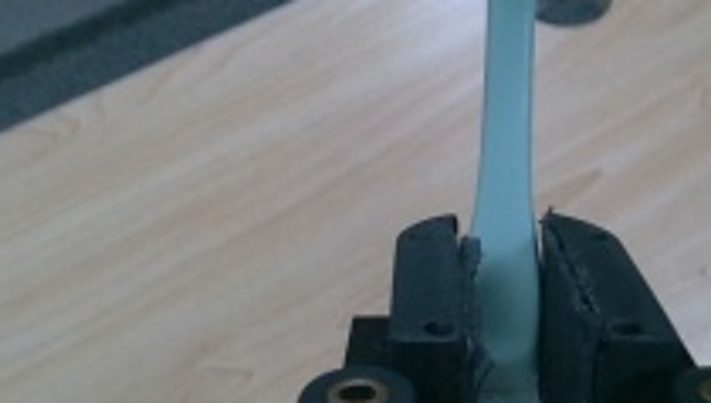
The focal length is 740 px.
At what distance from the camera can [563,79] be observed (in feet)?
1.173

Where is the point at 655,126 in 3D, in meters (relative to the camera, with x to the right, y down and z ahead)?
(0.140, -0.035, 0.331)

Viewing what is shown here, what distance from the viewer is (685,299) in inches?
10.87

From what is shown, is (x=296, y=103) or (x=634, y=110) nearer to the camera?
(x=634, y=110)

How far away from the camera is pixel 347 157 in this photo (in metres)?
0.348

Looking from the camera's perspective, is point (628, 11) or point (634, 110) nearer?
point (634, 110)

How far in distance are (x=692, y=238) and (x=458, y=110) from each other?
0.124 metres

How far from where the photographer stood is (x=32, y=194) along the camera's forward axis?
36.1cm

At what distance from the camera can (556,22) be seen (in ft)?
1.257

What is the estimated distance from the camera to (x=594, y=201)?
1.020ft

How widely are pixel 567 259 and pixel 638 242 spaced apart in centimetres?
22.1

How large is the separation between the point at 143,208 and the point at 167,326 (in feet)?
0.215

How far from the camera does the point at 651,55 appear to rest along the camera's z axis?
0.358 metres

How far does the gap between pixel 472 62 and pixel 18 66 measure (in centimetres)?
126.5

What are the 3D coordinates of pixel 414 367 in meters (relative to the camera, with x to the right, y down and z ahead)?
(0.007, 0.018, 0.078)

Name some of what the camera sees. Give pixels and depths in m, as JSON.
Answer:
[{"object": "mint-green toothbrush", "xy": [506, 137], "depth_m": 0.116}]

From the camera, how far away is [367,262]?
31.0 centimetres

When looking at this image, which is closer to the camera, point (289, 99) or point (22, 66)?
point (289, 99)
